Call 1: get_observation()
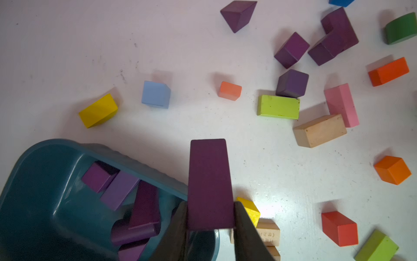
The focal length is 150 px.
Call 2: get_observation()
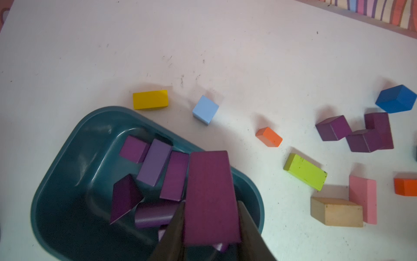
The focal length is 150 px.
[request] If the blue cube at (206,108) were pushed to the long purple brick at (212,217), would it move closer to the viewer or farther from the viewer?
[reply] closer
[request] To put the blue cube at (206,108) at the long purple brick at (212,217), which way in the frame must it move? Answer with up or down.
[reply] down
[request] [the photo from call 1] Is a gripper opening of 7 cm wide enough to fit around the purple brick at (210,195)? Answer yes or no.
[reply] yes
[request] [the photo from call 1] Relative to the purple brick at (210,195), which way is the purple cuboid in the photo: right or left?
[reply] right
